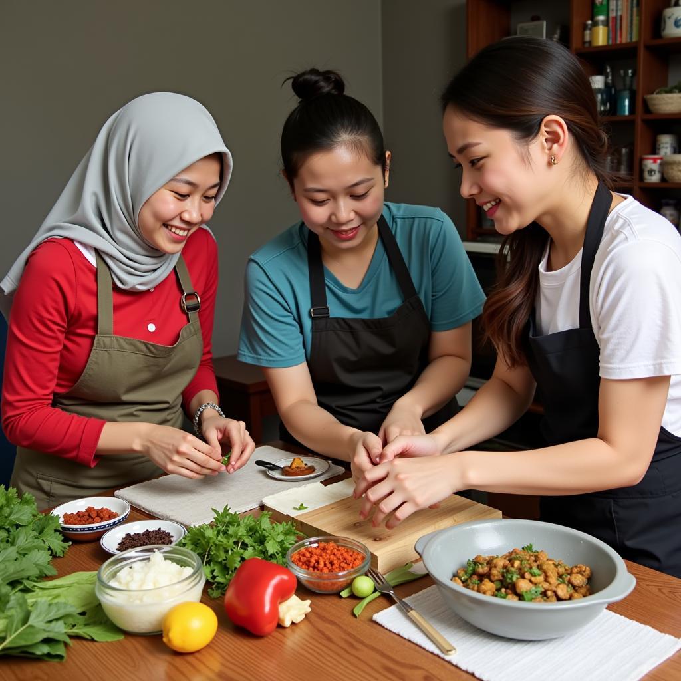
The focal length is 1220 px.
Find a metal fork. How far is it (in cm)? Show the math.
Position in the image: (412, 614)
Opposite edges: (369, 570), (453, 654)
Apparent size = √((453 − 369)² + (654 − 570)²) = 119 px
Actual size ≈ 16.0 cm
Distance from the camera = focal length × actual size / apparent size = 1220 × 16.0 / 119 = 164.0 cm
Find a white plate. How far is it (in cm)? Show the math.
Position in the image: (139, 527)
Opposite edges: (100, 540), (181, 525)
Apparent size = √((181 − 100)² + (540 − 525)²) = 82 px
Actual size ≈ 13.1 cm
Distance from the camera = focal length × actual size / apparent size = 1220 × 13.1 / 82 = 194.9 cm
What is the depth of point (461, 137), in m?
1.96
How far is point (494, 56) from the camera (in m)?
1.95
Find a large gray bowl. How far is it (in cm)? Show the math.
Position in the image: (517, 612)
Opposite edges: (423, 562), (632, 589)
Apparent size = √((632 − 423)² + (589 − 562)²) = 211 px
Actual size ≈ 28.4 cm
Distance from the camera = focal length × actual size / apparent size = 1220 × 28.4 / 211 = 164.2 cm
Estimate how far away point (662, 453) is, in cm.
193.9
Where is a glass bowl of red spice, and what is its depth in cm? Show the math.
Position in the image: (328, 562)
Opposite edges: (287, 564), (370, 560)
Apparent size = √((370 − 287)² + (564 − 560)²) = 83 px
Actual size ≈ 12.1 cm
Distance from the camera = focal length × actual size / apparent size = 1220 × 12.1 / 83 = 177.9 cm
